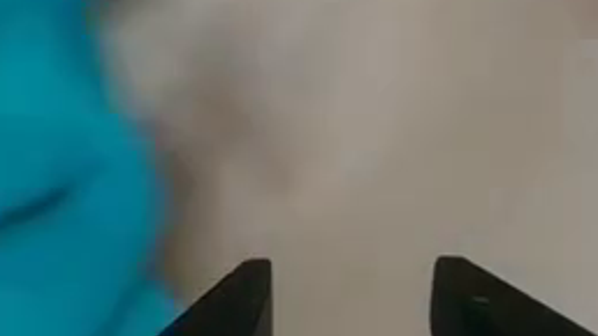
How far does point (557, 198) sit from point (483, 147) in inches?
1.01

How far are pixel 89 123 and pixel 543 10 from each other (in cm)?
13.2

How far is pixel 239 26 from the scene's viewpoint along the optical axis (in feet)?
0.696

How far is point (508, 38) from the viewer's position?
0.217 metres

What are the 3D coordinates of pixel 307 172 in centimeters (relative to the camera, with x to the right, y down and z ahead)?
(0.2, 0.1, 21.1)

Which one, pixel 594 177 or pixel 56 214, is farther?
pixel 594 177

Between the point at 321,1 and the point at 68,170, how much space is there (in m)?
0.084

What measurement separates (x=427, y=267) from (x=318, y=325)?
0.113 ft

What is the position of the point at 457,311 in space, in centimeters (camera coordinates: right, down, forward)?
(1.9, 1.7, 8.9)

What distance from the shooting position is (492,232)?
0.214 metres

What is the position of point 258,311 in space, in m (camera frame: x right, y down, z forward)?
(-0.005, 0.017, 0.091)

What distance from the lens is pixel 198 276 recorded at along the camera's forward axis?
0.680ft

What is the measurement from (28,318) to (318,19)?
113 mm

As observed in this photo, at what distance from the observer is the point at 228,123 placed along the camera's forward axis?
0.210 m

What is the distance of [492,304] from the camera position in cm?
8.7

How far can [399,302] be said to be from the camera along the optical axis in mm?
211

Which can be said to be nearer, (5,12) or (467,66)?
(5,12)

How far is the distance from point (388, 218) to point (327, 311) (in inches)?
1.21

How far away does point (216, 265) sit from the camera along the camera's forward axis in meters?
0.208

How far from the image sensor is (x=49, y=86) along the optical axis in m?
0.193
